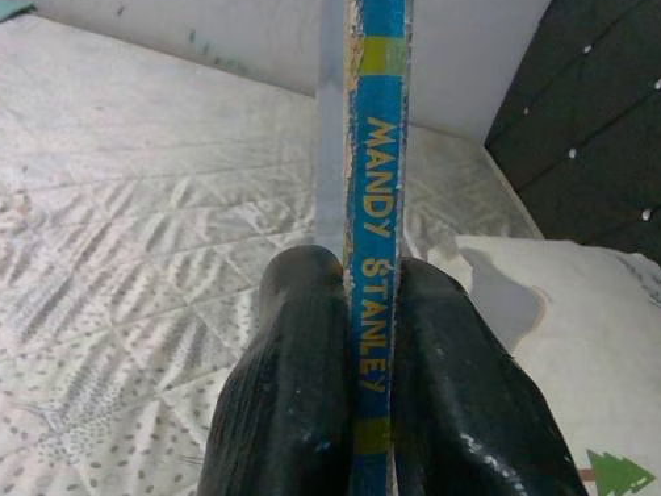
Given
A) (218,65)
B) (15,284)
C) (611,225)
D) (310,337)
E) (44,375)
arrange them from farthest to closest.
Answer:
(218,65)
(611,225)
(15,284)
(44,375)
(310,337)

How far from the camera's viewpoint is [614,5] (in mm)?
1068

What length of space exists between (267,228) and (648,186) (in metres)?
0.623

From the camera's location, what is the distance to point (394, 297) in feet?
0.259

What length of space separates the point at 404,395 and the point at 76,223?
0.729m

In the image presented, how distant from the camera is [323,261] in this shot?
0.319ft

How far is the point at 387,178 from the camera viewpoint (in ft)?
0.249

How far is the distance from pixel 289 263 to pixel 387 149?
0.035 meters

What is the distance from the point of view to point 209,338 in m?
0.613

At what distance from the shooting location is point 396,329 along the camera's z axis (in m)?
0.080

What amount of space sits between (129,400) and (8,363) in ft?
0.392

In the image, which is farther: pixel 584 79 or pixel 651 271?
pixel 584 79

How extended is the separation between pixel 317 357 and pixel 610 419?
508mm

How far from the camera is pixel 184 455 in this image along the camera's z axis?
487 millimetres

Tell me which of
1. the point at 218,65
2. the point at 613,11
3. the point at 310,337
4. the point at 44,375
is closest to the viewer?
the point at 310,337

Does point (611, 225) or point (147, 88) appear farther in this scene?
point (147, 88)

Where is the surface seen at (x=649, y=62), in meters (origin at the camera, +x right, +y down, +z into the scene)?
(0.559, -0.325, 0.934)

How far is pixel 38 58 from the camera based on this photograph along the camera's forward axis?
3.672ft

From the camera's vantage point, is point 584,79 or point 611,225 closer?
point 611,225

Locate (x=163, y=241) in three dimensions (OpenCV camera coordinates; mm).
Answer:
(-229, -10, 734)

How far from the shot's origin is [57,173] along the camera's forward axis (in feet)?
2.605

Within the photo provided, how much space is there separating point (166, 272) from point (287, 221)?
0.249m

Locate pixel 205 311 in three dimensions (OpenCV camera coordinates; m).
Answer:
(-0.151, 0.076, 0.648)
